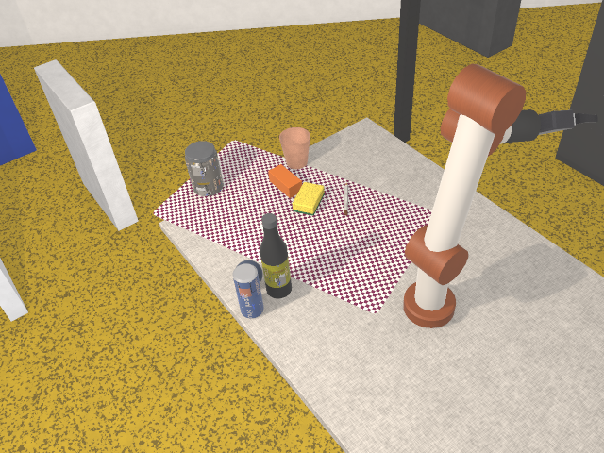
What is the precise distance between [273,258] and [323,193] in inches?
14.87

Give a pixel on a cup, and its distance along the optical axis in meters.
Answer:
[295,153], 1.655 meters

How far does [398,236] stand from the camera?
4.923ft

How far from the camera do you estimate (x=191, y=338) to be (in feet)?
7.702

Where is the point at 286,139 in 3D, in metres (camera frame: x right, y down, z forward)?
(-0.044, -0.246, 1.701)

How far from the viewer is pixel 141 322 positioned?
2418 millimetres

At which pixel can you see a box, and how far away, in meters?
(285, 180), 1.617 meters

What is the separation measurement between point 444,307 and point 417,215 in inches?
12.63

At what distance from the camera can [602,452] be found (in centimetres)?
109.2

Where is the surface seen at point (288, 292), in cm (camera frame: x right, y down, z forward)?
(-3.1, 15.1, 138.8)

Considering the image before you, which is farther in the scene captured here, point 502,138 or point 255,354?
point 255,354

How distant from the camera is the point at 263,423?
81.91 inches

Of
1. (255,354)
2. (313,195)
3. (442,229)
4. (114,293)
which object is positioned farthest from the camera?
(114,293)

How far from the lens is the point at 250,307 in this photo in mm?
1319

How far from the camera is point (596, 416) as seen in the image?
3.741 feet

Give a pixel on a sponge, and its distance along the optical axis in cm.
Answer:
(308, 198), 157.3 cm

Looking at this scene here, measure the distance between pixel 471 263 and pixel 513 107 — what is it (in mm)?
527

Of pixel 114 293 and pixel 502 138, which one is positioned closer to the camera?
pixel 502 138

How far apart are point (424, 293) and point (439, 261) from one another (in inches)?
4.98

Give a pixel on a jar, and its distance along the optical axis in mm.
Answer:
(204, 168), 1574 mm

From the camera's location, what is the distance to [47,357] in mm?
2330
